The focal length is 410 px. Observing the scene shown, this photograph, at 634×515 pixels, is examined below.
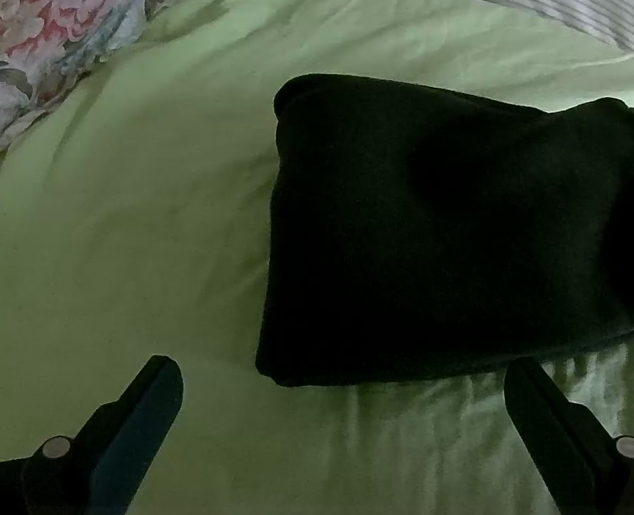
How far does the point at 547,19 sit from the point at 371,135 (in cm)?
34.9

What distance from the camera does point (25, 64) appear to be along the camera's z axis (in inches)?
10.40

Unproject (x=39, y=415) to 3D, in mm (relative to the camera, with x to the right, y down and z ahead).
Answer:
(-138, 79, 162)

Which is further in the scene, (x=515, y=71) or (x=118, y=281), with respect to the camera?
(x=515, y=71)

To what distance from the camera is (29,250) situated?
0.21 meters

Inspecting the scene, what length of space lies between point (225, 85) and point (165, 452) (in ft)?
0.83

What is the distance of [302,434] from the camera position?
169 millimetres

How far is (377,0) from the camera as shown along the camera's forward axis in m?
0.34

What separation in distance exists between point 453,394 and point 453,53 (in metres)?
0.28

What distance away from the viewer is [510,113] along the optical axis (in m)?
0.19

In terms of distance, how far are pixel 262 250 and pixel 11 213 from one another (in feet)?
0.59

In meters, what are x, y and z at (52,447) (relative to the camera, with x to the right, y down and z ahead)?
(-0.057, 0.041, 0.069)

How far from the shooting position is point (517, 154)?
0.17 m

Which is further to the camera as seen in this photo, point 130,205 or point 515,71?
point 515,71

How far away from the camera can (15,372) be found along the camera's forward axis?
17.3 centimetres

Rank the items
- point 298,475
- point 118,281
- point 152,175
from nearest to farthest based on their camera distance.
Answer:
point 298,475, point 118,281, point 152,175

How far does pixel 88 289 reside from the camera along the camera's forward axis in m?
0.20

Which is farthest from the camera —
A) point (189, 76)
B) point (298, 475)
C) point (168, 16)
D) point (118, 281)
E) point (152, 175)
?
point (168, 16)

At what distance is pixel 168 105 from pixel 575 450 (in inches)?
12.15

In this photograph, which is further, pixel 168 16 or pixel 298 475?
pixel 168 16

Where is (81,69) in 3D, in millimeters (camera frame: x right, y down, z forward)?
(-233, -179, 329)

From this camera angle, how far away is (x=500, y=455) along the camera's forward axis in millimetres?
162

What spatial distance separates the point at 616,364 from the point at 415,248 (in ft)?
0.49
